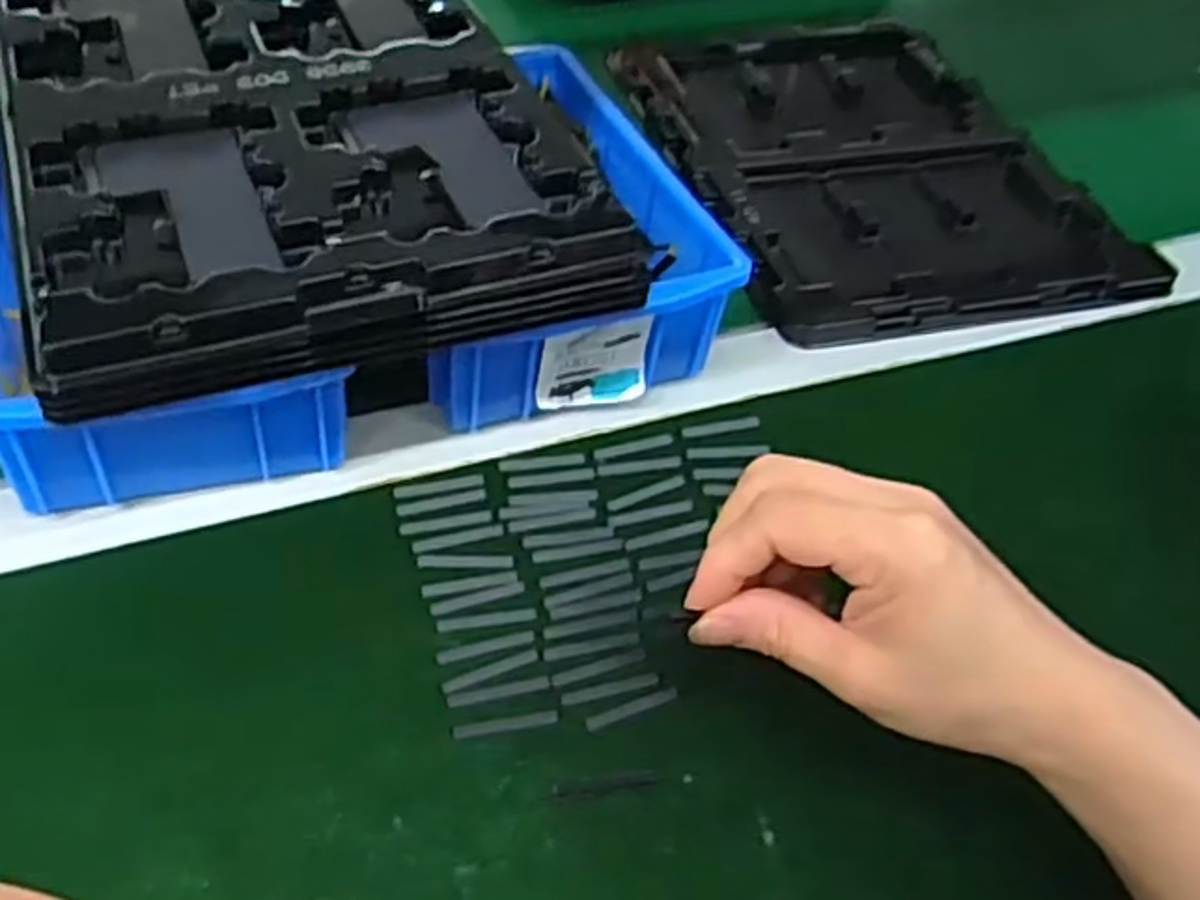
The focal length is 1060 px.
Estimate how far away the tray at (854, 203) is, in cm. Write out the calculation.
Edge pixels: (608, 60), (1172, 285)
Actual size ~ 35.2 cm
Size in the image = sqrt((1172 - 608)**2 + (285 - 60)**2) = 607 px
Distance from the camera = focal length * actual size / size in the image = 1060 * 35.2 / 607 = 61.5 cm
